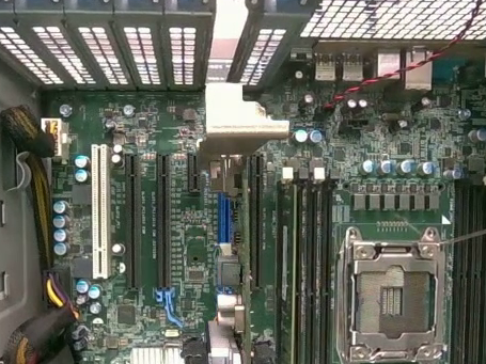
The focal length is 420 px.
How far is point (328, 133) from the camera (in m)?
0.28
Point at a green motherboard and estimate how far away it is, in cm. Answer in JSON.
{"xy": [322, 184], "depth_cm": 27.5}
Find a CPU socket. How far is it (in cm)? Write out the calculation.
Position in the image: (390, 281)
Opposite edges: (390, 241), (390, 362)
Apparent span = 362 - 241 = 121 px
Physical span: about 8.3 cm
Distance from the camera = focal length * physical span / apparent span = 420 * 8.3 / 121 = 28.8 cm
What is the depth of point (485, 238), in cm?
28.8
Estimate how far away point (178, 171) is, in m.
0.28
